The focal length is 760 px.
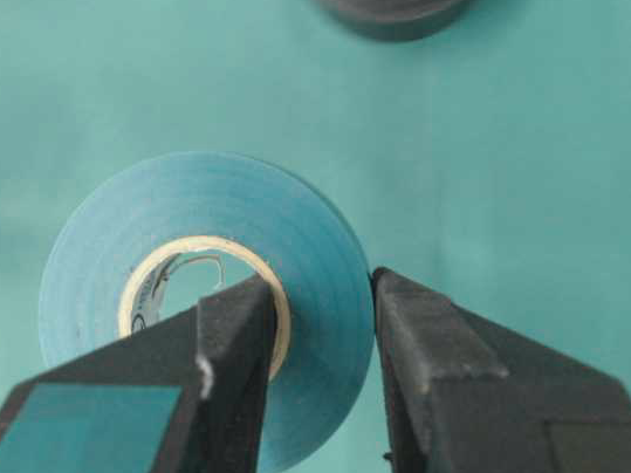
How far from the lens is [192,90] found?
267mm

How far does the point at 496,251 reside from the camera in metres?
0.248

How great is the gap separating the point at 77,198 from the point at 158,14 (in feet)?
0.232

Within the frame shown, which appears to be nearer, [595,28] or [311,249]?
[311,249]

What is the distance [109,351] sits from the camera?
100mm

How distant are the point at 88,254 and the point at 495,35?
0.169 m

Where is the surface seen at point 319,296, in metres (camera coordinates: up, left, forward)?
(-0.011, -0.001, 0.141)

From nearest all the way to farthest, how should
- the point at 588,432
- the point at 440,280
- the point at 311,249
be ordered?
the point at 588,432 → the point at 311,249 → the point at 440,280

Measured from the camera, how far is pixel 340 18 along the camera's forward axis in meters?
0.256

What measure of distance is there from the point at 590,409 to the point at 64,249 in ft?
0.332

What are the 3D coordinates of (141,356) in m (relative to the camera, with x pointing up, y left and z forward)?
(-0.016, 0.023, 0.099)

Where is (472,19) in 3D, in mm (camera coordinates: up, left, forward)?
(73, -53, 259)

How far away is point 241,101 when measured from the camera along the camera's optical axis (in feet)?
0.868

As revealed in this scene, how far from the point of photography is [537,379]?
89 mm

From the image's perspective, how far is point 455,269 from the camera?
249mm

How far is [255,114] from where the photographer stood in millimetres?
263

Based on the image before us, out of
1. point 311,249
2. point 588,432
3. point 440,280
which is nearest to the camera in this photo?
point 588,432

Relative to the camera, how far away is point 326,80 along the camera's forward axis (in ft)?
0.859

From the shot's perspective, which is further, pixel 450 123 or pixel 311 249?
pixel 450 123

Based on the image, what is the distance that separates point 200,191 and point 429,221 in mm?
124

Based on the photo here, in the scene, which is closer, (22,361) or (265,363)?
(265,363)

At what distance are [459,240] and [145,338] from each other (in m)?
0.161

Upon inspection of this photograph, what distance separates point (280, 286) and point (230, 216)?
1.6 centimetres
